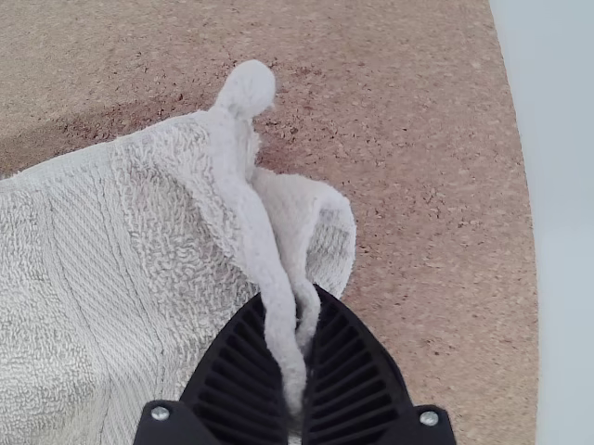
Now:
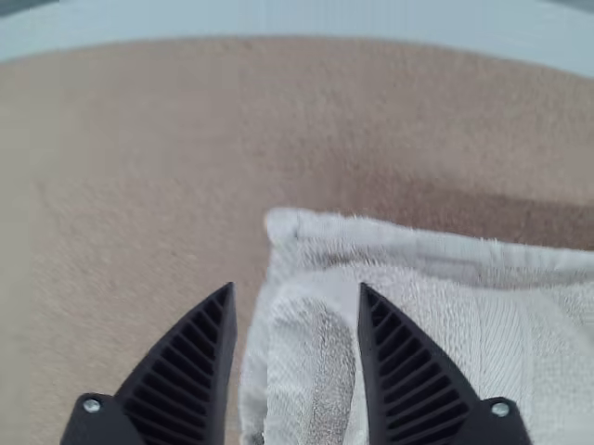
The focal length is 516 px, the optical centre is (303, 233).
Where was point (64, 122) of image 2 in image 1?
out of view
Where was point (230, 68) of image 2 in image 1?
out of view
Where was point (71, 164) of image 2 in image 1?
out of view
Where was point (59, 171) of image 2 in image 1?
out of view
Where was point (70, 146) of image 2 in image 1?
out of view
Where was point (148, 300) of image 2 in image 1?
out of view
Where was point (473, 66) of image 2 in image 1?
out of view
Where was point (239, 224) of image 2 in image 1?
out of view
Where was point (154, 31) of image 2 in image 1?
out of view
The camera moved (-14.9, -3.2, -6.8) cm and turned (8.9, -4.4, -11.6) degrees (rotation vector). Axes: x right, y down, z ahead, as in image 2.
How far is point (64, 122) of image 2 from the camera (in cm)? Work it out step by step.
In image 1: out of view, so can't triangulate
Estimated depth ≈ 26.3 cm
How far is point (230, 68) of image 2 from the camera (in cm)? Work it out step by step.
In image 1: out of view, so can't triangulate
Estimated depth ≈ 25.2 cm
